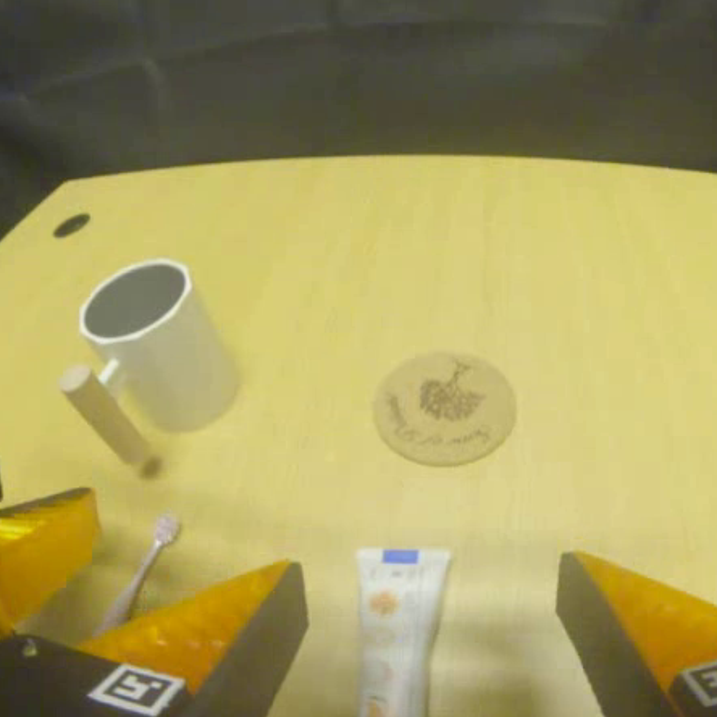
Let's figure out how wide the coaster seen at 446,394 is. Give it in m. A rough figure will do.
0.09 metres.

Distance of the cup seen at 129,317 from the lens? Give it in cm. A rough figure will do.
31 centimetres.

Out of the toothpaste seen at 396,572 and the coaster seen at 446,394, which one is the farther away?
The coaster.

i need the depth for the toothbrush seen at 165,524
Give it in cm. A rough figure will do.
26 centimetres.

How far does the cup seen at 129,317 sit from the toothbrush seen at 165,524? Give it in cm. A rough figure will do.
15 centimetres.

